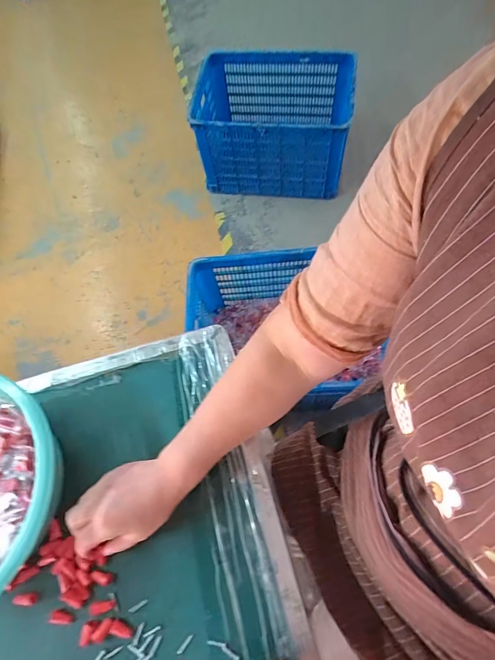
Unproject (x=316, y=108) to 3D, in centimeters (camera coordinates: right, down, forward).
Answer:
(31.2, -100.7, 161.5)

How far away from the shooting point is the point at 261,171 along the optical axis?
1.514 m

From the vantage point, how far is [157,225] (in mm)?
1603

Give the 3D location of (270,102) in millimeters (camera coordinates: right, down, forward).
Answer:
(105, -1059, 1654)

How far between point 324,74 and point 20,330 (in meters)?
1.675

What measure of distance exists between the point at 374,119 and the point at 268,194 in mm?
498

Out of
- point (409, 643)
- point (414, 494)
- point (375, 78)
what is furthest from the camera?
point (375, 78)

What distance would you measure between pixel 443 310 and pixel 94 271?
1.542m

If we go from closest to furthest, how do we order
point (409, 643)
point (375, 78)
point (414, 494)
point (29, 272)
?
point (414, 494), point (409, 643), point (375, 78), point (29, 272)

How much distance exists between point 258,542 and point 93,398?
292mm

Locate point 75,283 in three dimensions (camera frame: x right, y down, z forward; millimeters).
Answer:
(-733, -200, 1518)

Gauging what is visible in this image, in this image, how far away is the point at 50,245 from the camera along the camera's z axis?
5.030 feet

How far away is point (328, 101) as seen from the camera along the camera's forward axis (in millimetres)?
1589

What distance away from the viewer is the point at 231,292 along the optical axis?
1.256 m

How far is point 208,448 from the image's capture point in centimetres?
39.7

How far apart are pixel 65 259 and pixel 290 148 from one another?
104.5 centimetres

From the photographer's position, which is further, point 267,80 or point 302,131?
point 267,80

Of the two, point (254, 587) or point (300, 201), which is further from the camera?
point (300, 201)

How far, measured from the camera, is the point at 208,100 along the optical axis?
157.4 centimetres

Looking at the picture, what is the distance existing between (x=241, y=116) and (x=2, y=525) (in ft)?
6.162

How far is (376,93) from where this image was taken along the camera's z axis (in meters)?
1.292

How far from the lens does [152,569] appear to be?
41.9 cm

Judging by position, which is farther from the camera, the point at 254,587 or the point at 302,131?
the point at 302,131
